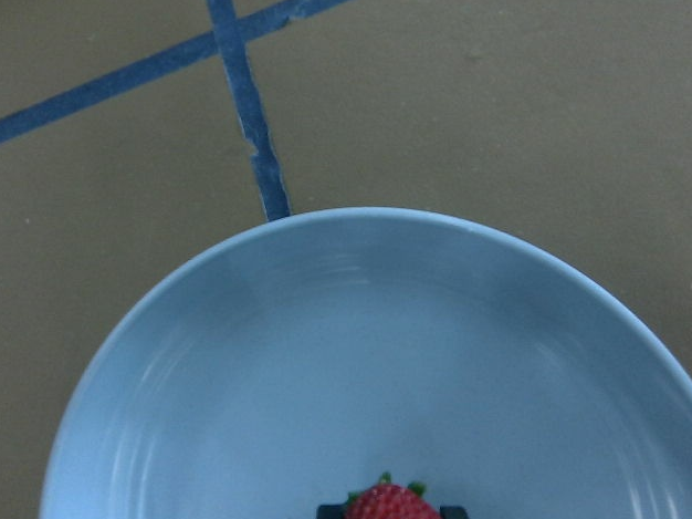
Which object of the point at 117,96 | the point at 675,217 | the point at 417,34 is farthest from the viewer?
the point at 117,96

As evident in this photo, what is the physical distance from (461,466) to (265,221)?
0.340ft

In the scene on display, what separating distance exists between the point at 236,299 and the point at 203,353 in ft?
0.07

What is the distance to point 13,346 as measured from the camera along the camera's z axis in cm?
19.8

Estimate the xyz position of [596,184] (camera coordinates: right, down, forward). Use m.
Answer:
(0.079, -0.024, 0.161)

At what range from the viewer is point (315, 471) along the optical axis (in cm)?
16.7

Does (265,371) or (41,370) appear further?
(41,370)

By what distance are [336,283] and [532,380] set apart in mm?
68

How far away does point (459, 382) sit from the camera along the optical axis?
0.16 m

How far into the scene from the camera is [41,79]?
206 mm

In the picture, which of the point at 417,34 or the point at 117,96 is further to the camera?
the point at 117,96

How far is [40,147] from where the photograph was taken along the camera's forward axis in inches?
8.03

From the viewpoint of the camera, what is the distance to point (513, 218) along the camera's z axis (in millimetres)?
165

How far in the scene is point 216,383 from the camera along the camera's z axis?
17.3 centimetres

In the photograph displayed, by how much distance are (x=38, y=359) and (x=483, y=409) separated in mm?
165

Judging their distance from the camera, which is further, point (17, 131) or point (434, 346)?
point (17, 131)

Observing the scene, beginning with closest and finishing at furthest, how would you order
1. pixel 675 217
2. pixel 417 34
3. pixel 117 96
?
1. pixel 675 217
2. pixel 417 34
3. pixel 117 96

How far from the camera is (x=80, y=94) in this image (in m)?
0.20

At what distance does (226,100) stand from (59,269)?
0.300 feet

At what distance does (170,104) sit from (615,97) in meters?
0.16

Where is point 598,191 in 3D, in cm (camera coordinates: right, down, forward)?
(8.0, -2.1, 16.1)

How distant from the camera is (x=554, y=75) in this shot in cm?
16.7

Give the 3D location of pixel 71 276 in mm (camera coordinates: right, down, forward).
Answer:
(-105, 6, 196)
